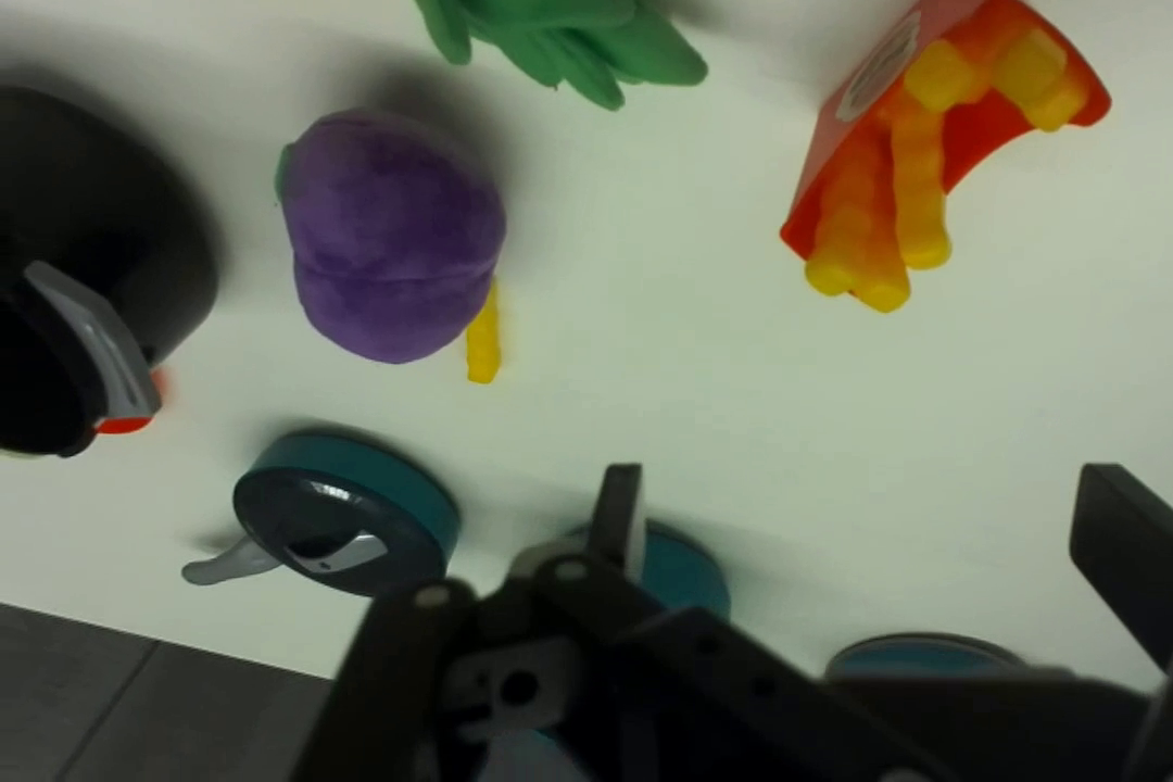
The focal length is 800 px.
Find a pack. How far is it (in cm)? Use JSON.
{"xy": [979, 138], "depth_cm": 19.0}
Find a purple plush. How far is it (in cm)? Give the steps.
Position in the image: (392, 234)
Edge pixels: (375, 115), (420, 359)
Apparent span = sqrt((420 - 375)**2 + (359 - 115)**2) = 248 px
True span ~ 7.8 cm
Distance = focal length * true span / apparent span = 800 * 7.8 / 248 = 25.2 cm
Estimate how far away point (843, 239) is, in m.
0.20
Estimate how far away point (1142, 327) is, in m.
0.28
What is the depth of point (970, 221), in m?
0.26
